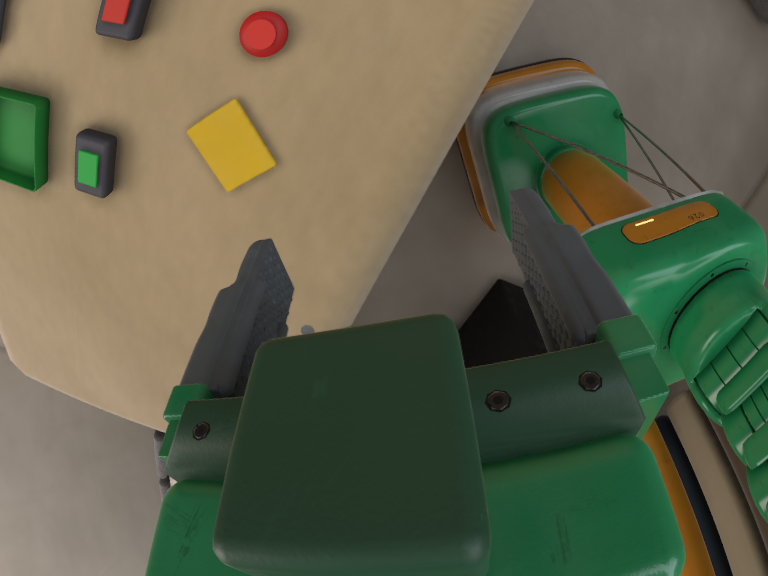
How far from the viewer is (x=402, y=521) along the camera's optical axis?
0.034m

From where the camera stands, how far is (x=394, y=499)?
37mm

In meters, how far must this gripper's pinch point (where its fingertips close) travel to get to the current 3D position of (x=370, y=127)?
0.329

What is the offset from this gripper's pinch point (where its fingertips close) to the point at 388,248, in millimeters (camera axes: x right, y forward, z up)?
(3, 429, 40)

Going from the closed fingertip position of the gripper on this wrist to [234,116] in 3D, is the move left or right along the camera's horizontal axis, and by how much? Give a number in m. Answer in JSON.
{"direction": "left", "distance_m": 0.180}

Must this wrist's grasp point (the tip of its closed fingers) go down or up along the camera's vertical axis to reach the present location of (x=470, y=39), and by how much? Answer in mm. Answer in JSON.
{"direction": "up", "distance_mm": 262}

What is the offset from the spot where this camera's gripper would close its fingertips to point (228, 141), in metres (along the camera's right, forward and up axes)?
(-0.192, 0.274, 0.159)

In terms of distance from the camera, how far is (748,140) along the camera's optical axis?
1.058m

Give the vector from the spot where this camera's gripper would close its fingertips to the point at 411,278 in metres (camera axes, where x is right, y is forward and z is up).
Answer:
(0.098, 1.304, 0.017)

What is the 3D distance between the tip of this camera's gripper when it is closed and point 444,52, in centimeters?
33.9

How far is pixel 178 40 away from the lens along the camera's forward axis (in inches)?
13.85

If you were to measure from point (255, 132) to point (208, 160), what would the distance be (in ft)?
0.241

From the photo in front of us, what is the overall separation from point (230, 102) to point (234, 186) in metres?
0.110

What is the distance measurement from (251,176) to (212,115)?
0.093 metres

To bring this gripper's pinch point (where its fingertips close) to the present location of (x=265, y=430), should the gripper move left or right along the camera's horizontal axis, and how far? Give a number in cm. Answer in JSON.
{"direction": "left", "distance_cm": 1.9}

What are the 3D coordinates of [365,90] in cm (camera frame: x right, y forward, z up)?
(-2.1, 41.0, 22.4)

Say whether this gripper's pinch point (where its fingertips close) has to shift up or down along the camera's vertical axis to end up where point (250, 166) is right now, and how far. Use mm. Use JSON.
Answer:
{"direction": "up", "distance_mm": 132}

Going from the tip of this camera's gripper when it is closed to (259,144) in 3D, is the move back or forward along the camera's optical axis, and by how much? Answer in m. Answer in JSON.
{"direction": "forward", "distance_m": 0.280}

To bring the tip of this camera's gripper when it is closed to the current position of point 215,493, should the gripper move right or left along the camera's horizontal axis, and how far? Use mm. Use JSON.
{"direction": "left", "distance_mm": 35}

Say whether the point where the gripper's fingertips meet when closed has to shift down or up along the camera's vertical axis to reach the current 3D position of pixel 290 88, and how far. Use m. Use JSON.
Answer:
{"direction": "up", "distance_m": 0.209}
